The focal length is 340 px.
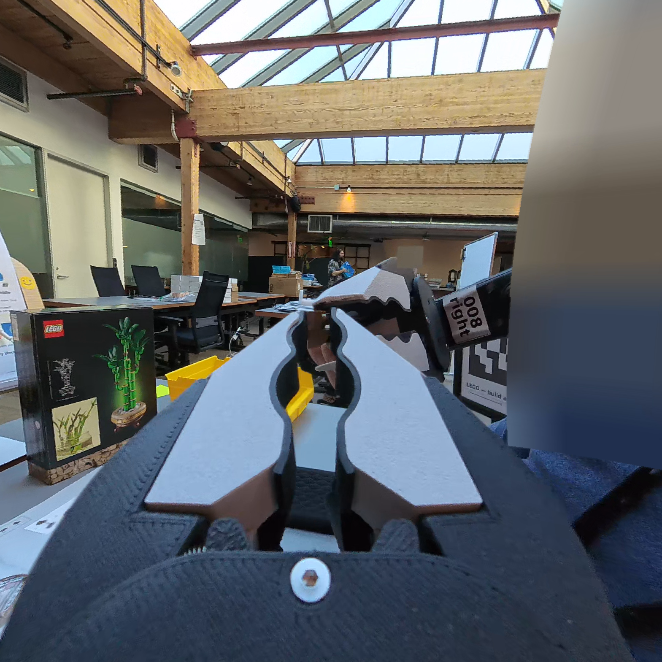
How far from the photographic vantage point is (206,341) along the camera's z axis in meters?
2.867

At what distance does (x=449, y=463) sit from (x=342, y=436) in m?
0.023

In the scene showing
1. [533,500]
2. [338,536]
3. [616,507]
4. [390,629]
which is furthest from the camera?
[338,536]

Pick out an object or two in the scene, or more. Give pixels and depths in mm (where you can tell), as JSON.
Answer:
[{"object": "yellow bin", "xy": [196, 376]}, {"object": "set box", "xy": [85, 385], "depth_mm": 525}]

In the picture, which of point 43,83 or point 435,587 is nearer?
point 435,587

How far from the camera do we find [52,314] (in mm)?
477

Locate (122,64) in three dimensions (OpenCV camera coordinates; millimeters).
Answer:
(-2201, -2778, 3633)

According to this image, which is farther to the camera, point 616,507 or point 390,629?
point 616,507

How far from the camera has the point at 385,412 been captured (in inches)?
3.29

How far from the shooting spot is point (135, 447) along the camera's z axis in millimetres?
73

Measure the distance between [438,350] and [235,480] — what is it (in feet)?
0.658

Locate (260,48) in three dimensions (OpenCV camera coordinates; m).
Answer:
(-0.884, -3.484, 4.368)

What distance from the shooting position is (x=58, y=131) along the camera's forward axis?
13.882ft

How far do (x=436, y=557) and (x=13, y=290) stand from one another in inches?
30.61

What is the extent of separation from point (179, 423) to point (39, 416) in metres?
0.566

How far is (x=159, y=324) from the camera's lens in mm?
3008

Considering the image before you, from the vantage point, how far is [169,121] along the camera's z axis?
15.534 feet

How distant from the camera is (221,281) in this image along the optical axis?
113.20 inches
